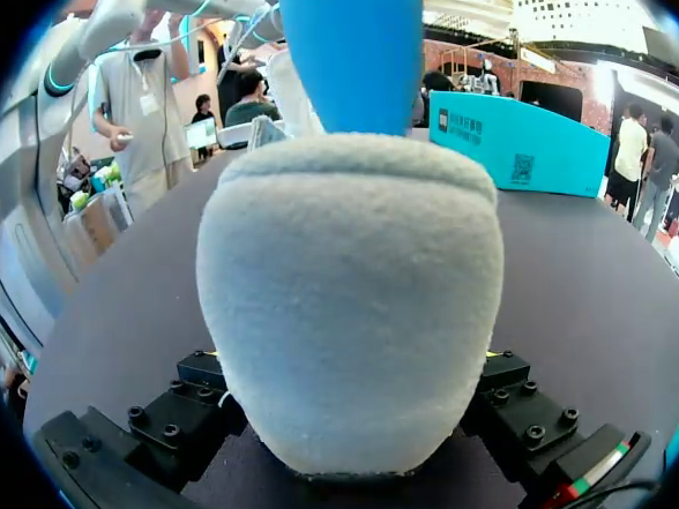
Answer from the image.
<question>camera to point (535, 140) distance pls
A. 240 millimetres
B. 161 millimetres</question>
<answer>A.</answer>
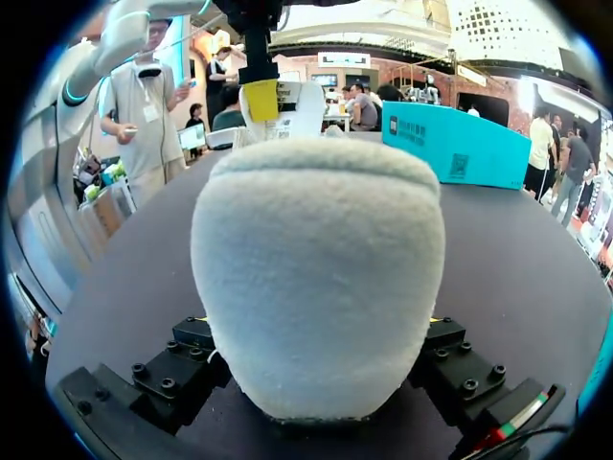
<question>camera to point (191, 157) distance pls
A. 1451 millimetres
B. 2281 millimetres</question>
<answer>B.</answer>
